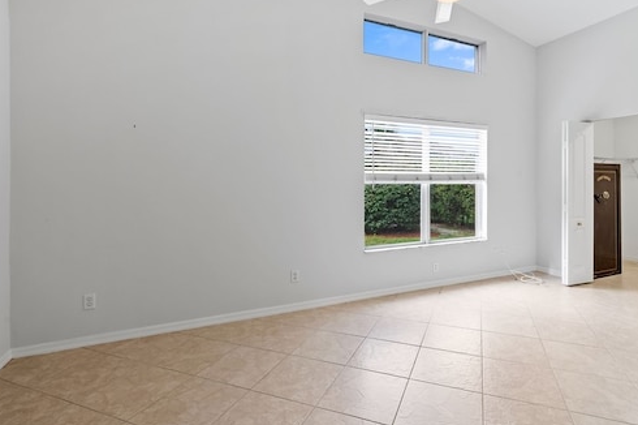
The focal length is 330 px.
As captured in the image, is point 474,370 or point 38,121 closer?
point 474,370

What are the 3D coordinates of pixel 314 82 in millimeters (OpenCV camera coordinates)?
(-25, -1355, 3372)

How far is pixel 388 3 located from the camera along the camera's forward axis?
11.7 ft

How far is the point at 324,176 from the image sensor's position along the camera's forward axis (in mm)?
3490

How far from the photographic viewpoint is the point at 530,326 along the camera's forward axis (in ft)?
9.42

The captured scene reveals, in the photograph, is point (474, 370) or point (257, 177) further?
point (257, 177)

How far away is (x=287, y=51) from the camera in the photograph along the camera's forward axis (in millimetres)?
3259

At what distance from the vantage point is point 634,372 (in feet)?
6.87

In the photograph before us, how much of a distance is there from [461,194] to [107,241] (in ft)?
12.9

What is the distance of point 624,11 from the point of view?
3.28 metres

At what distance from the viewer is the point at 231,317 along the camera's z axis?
3.30 meters

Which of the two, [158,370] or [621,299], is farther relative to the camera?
[621,299]

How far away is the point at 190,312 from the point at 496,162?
4052 mm

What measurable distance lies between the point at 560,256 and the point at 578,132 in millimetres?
1665

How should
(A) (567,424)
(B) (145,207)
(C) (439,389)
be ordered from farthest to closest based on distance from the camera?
(B) (145,207) > (C) (439,389) > (A) (567,424)

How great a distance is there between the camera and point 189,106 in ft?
9.95

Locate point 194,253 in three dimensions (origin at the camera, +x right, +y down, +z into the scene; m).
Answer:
(-1.08, 0.35, 3.16)

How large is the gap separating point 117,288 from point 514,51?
5449 mm

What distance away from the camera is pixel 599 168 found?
4354 millimetres

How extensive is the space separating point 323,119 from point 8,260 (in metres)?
2.75

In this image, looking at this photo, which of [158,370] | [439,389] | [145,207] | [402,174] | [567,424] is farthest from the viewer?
[402,174]

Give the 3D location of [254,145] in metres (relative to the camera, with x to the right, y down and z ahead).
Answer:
(-0.59, -0.66, 3.23)

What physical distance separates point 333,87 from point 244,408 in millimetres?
2876
